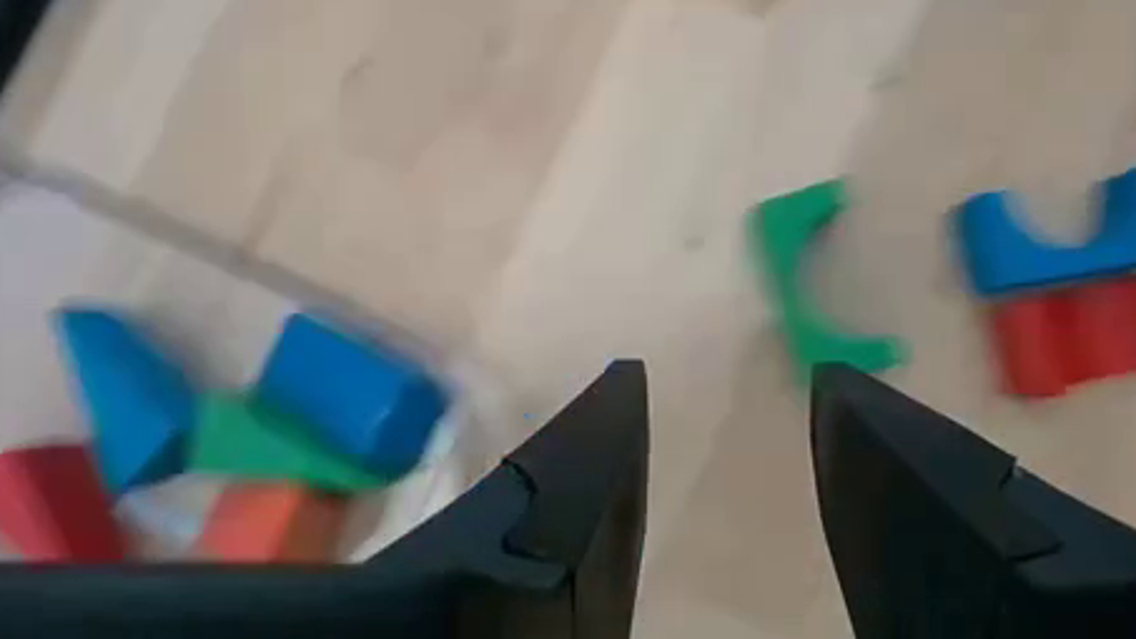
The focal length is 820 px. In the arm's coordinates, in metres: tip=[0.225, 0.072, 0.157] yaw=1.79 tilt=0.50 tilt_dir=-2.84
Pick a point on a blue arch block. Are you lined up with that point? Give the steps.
Blue arch block: pixel (134, 389)
Going straight down, the gripper lands at: (705, 405)
Error right in the image ≈ -0.177 m
Error up in the image ≈ 0.006 m
Image right, in the arm's axes = (cos(yaw), sin(yaw)) = (cos(1.79), sin(1.79)) = (-0.217, 0.976)
Image up, in the arm's axes = (-sin(yaw), cos(yaw)) = (-0.976, -0.217)
Move = error right × image right + error up × image up = -0.177 × (-0.217, 0.976) + 0.006 × (-0.976, -0.217) = (0.033, -0.174) m
New position = tip + move = (0.225, 0.072) + (0.033, -0.174) = (0.258, -0.102) m
Length of the move = √(0.033² + (-0.174)²) = 0.177 m
Lined up (within 0.02 m)? 0.177 ≥ 0.02, so no
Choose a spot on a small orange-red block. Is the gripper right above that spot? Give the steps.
Small orange-red block: pixel (33, 497)
Going straight down, the gripper lands at: (705, 405)
Error right in the image ≈ -0.211 m
Error up in the image ≈ -0.028 m
Image right, in the arm's axes = (cos(yaw), sin(yaw)) = (cos(1.79), sin(1.79)) = (-0.217, 0.976)
Image up, in the arm's axes = (-sin(yaw), cos(yaw)) = (-0.976, -0.217)
Move = error right × image right + error up × image up = -0.211 × (-0.217, 0.976) + (-0.028) × (-0.976, -0.217) = (0.073, -0.200) m
New position = tip + move = (0.225, 0.072) + (0.073, -0.200) = (0.298, -0.128) m
Length of the move = √(0.073² + (-0.200)²) = 0.213 m
Lined up (within 0.02 m)? 0.213 ≥ 0.02, so no
